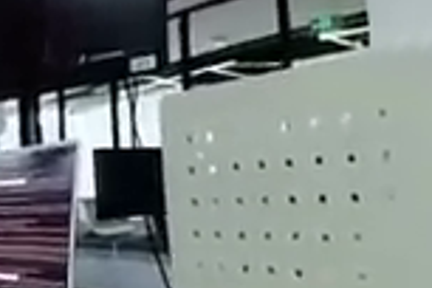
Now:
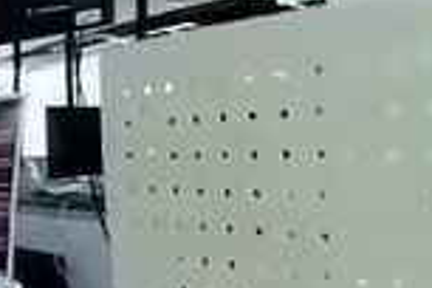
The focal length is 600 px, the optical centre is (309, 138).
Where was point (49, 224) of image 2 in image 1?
[101, 265]
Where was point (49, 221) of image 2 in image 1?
[101, 263]
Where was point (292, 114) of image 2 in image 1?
[359, 157]
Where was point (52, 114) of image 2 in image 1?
[99, 155]
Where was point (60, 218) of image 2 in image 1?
[113, 259]
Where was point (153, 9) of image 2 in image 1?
[197, 49]
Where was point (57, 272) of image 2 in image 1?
out of view
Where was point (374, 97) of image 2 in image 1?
out of view
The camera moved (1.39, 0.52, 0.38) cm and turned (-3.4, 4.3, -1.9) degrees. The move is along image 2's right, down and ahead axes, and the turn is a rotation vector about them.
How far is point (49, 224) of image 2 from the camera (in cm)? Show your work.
In image 1: (101, 265)
Lens distortion: too large to triangulate
Depth ~ 258.6 cm
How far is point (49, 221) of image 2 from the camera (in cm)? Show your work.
In image 1: (101, 263)
Lens distortion: too large to triangulate
Depth ~ 258.6 cm
